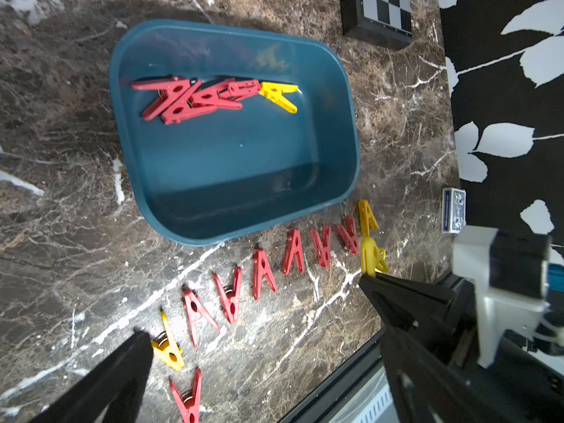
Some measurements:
Query: Using depth, how far is the surface at (420, 27) from the surface at (151, 189)?
Result: 59.1 cm
Query: Quick sanity check: the surface at (80, 107) more than 40 cm out from the camera? (yes/no)
Result: No
Query: Determine whether the surface at (275, 341) or the surface at (101, 146) is closer to the camera.
Result: The surface at (101, 146)
Query: What's the distance to the surface at (151, 189) from the camera position?
Result: 21.7 cm
Query: Distance from camera: which is greater, the surface at (209, 363) or the surface at (34, 111)?
Result: The surface at (209, 363)
